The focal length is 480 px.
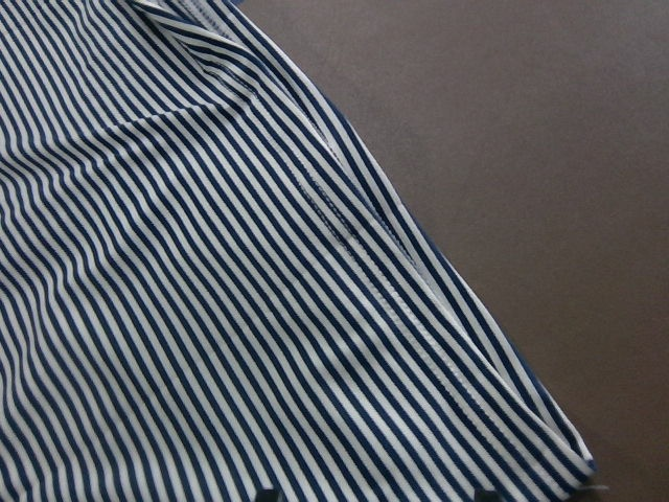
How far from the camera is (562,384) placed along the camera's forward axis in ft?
0.63

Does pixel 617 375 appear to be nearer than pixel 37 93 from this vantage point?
Yes

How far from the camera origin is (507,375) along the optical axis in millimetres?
193

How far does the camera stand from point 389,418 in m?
0.19

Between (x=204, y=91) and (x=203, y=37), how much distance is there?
0.03 meters

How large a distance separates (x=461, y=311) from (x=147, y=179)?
0.542 ft

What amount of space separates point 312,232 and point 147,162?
97 millimetres

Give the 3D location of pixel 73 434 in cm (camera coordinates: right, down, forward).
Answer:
(-11.6, 8.2, 21.4)

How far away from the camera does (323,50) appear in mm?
262

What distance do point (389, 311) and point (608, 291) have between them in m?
0.09

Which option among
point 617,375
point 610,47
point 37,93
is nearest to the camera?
point 617,375

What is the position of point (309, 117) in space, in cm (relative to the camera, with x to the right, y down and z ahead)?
(-1.2, -6.3, 23.2)

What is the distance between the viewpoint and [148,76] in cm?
26.3

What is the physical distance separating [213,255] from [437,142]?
119 millimetres

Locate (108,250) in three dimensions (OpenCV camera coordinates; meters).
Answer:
(-0.111, 0.001, 0.235)

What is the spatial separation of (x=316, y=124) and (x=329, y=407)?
12.8 centimetres

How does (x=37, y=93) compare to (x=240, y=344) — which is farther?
(x=37, y=93)

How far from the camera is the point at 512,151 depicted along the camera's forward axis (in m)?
0.23

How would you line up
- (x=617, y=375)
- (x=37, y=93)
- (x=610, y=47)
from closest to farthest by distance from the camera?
(x=617, y=375), (x=610, y=47), (x=37, y=93)

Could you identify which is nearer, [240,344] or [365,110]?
[240,344]

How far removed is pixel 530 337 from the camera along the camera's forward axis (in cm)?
19.8

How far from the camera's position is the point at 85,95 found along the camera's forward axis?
0.887 feet

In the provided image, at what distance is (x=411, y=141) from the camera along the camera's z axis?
236 millimetres
